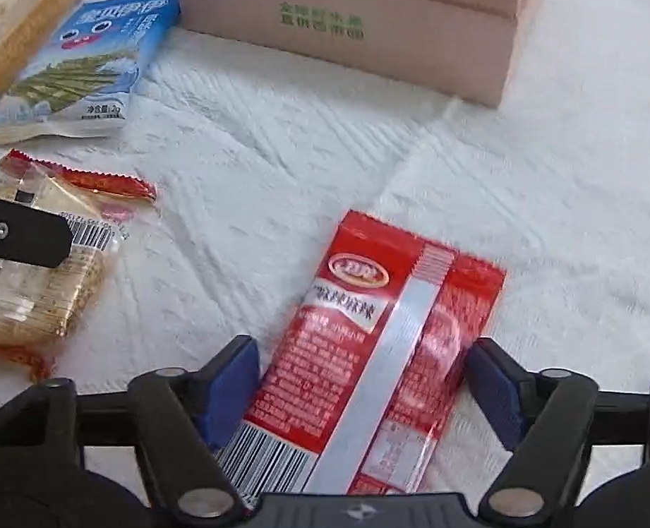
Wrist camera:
> What's the distance to the red spicy-snack packet at pixel (383, 354) from the camera position?
16.8cm
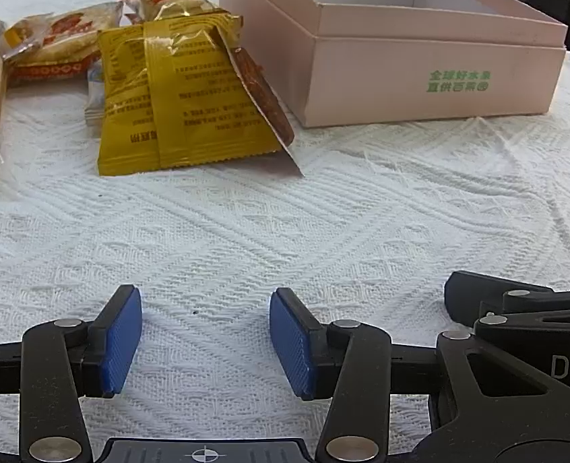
> What's the distance to pixel (163, 238) from the camera position?
18.4cm
